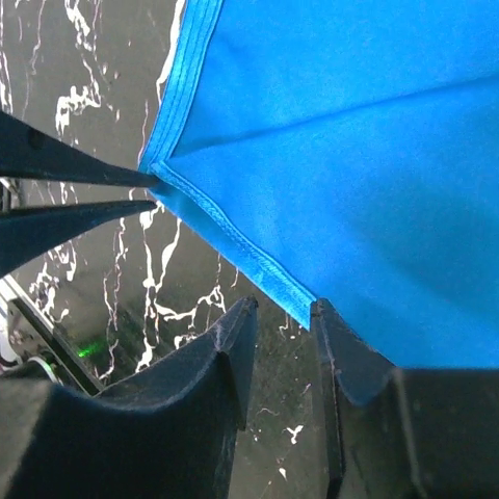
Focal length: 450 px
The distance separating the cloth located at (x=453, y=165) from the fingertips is 8 cm.
